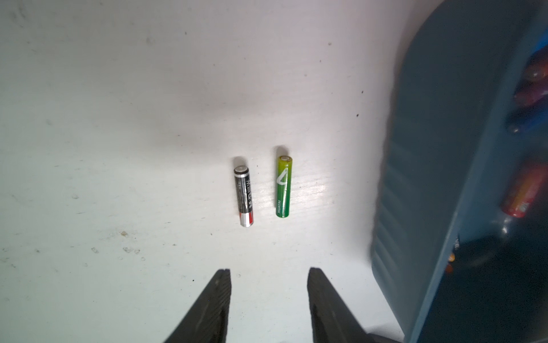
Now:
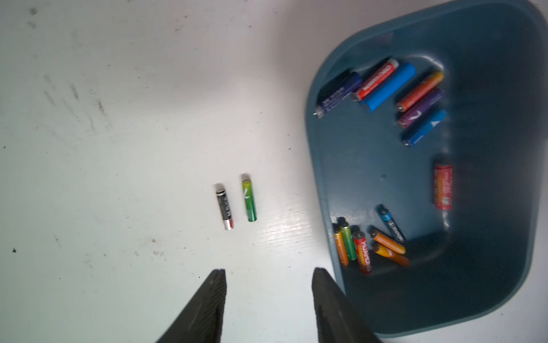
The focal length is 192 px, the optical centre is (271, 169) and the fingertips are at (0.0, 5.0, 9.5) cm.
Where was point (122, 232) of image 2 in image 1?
[68, 219]
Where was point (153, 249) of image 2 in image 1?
[122, 245]
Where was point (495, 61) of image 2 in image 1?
out of view
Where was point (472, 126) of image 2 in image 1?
out of view
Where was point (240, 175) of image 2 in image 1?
[274, 148]
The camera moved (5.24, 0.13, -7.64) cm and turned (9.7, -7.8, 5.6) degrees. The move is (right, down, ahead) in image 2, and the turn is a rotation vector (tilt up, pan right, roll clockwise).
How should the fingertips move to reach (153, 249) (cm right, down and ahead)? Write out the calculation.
In image 1: (122, 245)
Lens distortion: small
Corrected for the turn = (122, 245) rotated by (-9.7, 7.8, -5.6) degrees = (159, 290)
Parallax in y = 290 − 249 = 41 px
Pixels from centre = 290 − 169 = 121 px
Depth = (focal length × move down − pixels from centre × move ahead) / parallax = (192 × 0.13 − 121 × (-7.64)) / 41 = (24.96 − (-924.44)) / 41 = 949.4 / 41 = 23.2 cm
Right of the camera ≈ -14.4 cm
Down from the camera ≈ 9.0 cm
Offset = (right, down, depth) − fingertips = (-14.4, 9.0, 23.2) − (0.0, 5.0, 9.5) = (-14.4, 4.0, 13.7) cm
Between the fingers? no
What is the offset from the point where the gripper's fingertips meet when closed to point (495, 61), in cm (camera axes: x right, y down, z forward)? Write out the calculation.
In image 1: out of view, so can't triangulate
Depth by eye ≈ 14.1 cm
Right of the camera ≈ 16.5 cm
Down from the camera ≈ -7.4 cm
Offset = (right, down, depth) − fingertips = (16.5, -7.4, 14.1) − (0.0, 5.0, 9.5) = (16.5, -12.4, 4.6) cm
Between the fingers? no
